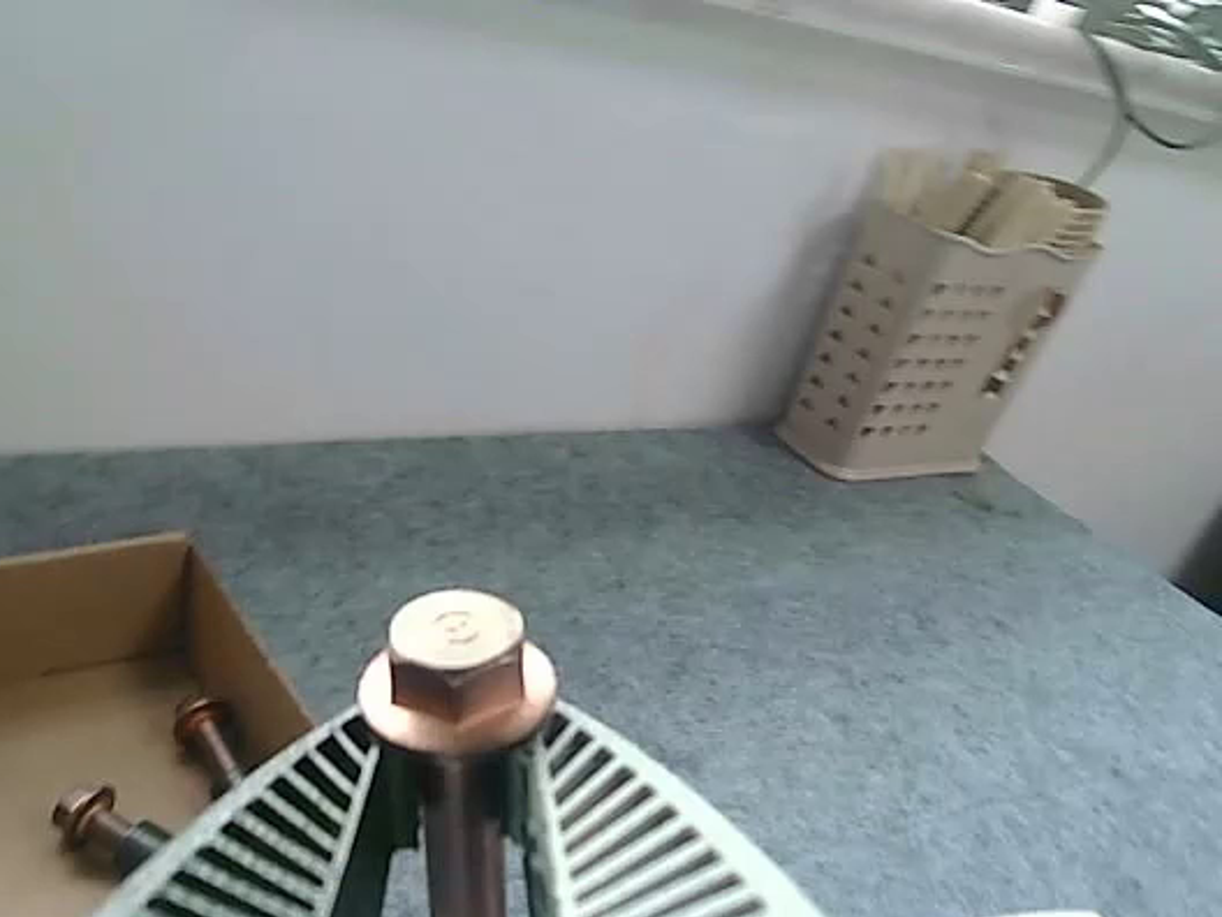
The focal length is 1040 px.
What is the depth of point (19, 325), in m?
0.453
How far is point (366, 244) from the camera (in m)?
0.501
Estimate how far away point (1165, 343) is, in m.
0.834
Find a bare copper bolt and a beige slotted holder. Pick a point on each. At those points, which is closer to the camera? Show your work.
Bare copper bolt: pixel (200, 719), depth ≈ 34.9 cm
Beige slotted holder: pixel (936, 325), depth ≈ 60.3 cm
Compare the depths: 34.9 < 60.3
Closer: bare copper bolt
